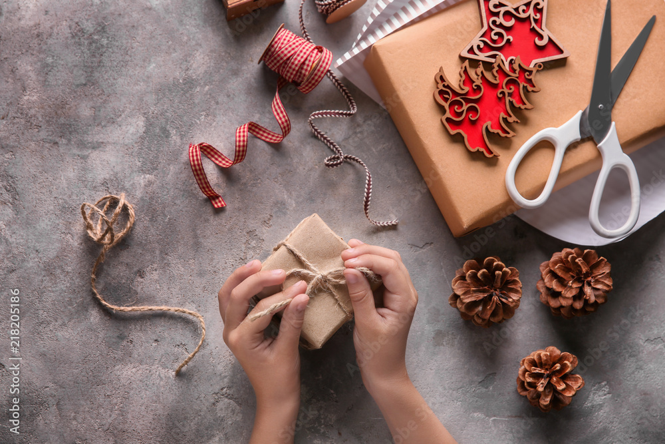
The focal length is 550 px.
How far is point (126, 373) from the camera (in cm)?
42.1
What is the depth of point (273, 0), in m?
0.431
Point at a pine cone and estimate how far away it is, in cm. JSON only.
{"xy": [574, 282], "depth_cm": 41.3}
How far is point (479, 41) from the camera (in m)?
0.405
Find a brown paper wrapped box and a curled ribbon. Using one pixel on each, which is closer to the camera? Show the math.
Brown paper wrapped box: at (324, 260), depth ≈ 38.3 cm
Curled ribbon: at (306, 78), depth ≈ 42.2 cm
Depths: 38.3 < 42.2
Closer to the camera: brown paper wrapped box
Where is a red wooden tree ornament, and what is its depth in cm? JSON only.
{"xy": [485, 102], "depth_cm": 40.4}
